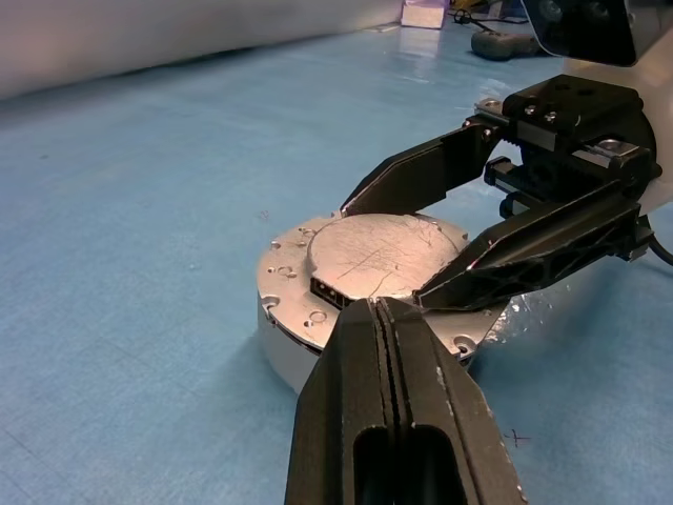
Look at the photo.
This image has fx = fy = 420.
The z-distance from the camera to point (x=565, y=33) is 13.8 centimeters.
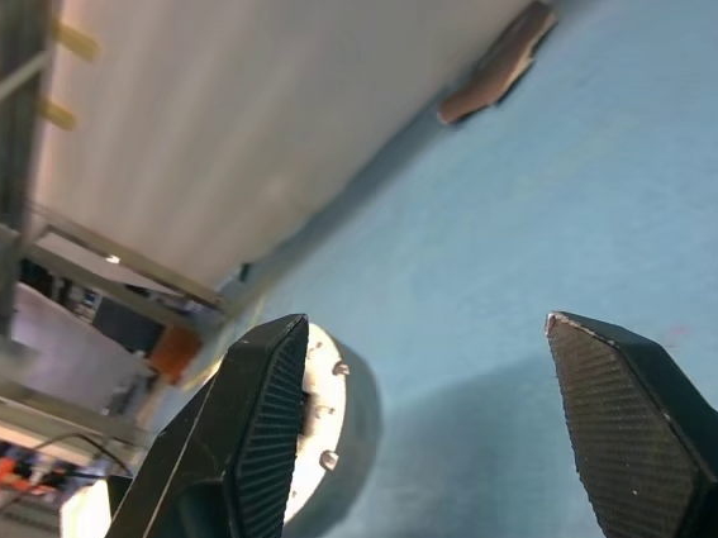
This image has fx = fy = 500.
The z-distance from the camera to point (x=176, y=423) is 6.7 centimeters.
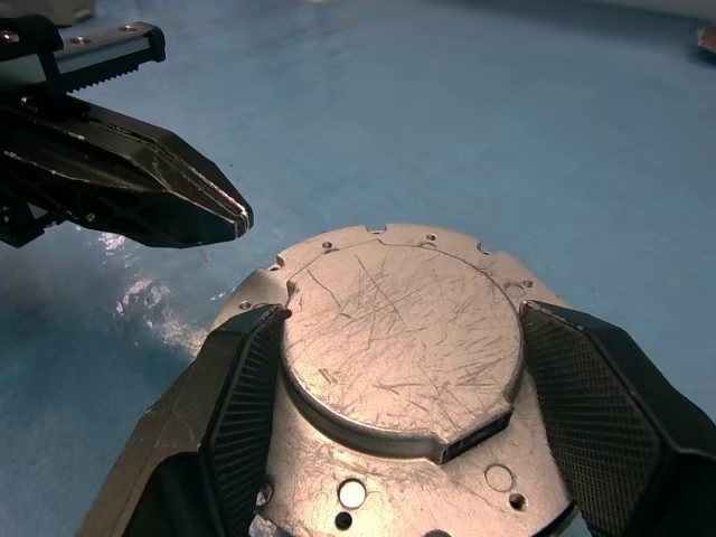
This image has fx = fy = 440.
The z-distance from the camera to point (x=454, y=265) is 11.5 centimeters.
